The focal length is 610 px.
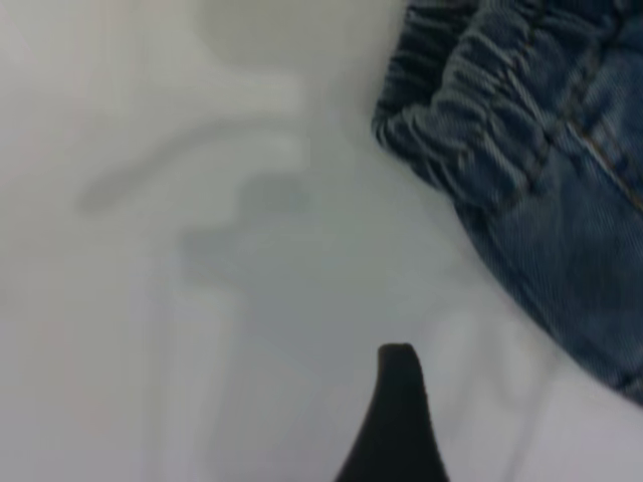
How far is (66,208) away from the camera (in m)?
0.19

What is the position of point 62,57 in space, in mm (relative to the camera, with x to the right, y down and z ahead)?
(-79, -57, 184)

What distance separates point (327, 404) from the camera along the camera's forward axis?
21.0 centimetres

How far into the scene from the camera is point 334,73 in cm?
19.1

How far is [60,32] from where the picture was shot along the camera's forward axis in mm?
183

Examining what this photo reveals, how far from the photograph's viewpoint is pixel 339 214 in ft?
0.65

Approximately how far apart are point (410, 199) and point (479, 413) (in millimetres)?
78

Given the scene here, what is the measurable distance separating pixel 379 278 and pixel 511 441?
7.7 centimetres

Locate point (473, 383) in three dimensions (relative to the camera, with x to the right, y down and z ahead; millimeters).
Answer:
(49, 46, 210)

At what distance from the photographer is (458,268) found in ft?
0.67

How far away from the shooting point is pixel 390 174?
19.9 cm

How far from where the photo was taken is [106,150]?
189 millimetres

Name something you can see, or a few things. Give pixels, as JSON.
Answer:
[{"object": "waistband", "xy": [472, 90]}]

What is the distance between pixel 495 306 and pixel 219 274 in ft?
0.30

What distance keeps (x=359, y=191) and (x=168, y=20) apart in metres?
0.08
